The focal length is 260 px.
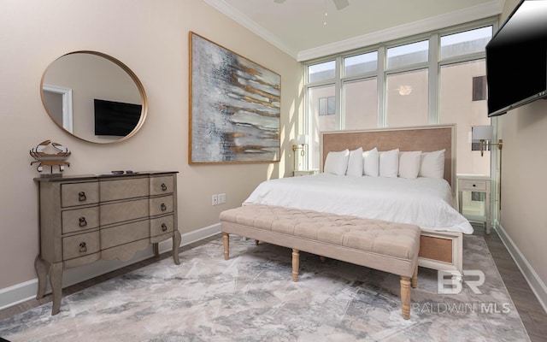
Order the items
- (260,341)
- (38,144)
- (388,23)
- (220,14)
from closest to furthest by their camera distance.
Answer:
(260,341) → (38,144) → (220,14) → (388,23)

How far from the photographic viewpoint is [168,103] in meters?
2.71

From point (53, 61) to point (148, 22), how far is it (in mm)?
961

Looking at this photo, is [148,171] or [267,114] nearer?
[148,171]

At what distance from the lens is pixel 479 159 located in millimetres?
3709

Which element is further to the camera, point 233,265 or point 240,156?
point 240,156

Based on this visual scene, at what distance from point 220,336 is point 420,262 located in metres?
1.56

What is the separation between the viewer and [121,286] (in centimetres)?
196

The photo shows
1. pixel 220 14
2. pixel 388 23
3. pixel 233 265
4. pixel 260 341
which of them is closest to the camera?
pixel 260 341

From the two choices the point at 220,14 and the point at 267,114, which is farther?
the point at 267,114

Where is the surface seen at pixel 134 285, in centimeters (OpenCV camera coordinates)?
(-108, 89, 199)

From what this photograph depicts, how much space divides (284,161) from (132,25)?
10.0 ft

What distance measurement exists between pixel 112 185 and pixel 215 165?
1484mm

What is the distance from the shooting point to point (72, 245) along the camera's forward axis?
5.48 ft

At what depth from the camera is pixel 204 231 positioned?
10.3 feet

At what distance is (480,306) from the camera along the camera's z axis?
166 cm

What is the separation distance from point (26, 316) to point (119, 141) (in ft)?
4.45

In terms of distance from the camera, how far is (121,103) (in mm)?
2301

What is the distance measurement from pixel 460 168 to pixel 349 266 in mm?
2797

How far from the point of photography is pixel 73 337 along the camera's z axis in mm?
1398

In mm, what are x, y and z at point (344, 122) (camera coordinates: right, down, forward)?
(1343, -920, 4871)

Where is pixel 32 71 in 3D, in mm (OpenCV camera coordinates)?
(-1680, -693, 1779)

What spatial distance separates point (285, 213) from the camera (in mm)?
2344
